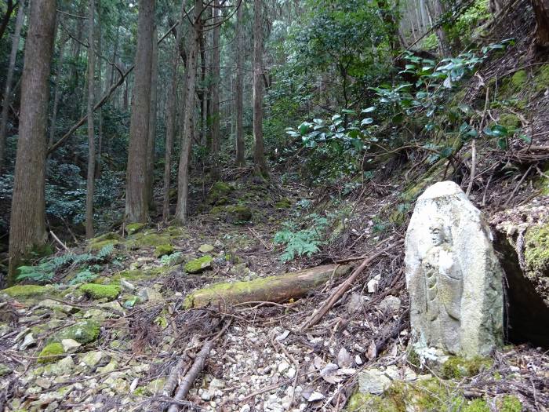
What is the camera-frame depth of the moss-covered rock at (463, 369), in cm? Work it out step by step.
Edges: (442, 364), (491, 364)
True size parallel to the image plane ≈ 32.1 cm
Size in the image = 491 - 442 = 49 px
Focal length ≈ 340 px
Distance = focal length * true size / size in the image = 340 * 32.1 / 49 = 222.7 cm
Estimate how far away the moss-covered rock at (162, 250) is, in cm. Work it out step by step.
Edges: (154, 253), (173, 247)
True size parallel to the image plane ≈ 38.1 cm
Size in the image = sqrt((173 - 154)^2 + (253 - 247)^2) = 20 px
Distance = focal length * true size / size in the image = 340 * 38.1 / 20 = 647.7 cm
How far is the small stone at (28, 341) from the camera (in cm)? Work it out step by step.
Edges: (19, 348), (36, 340)
True size parallel to the image plane ≈ 19.8 cm
Size in the image = sqrt((36 - 19)^2 + (348 - 340)^2) = 19 px
Distance = focal length * true size / size in the image = 340 * 19.8 / 19 = 354.3 cm
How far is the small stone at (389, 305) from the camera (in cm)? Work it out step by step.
Edges: (379, 305), (401, 305)
True size parallel to the image plane ≈ 21.1 cm
Size in the image = 401 - 379 = 22 px
Distance = focal length * true size / size in the image = 340 * 21.1 / 22 = 326.1 cm
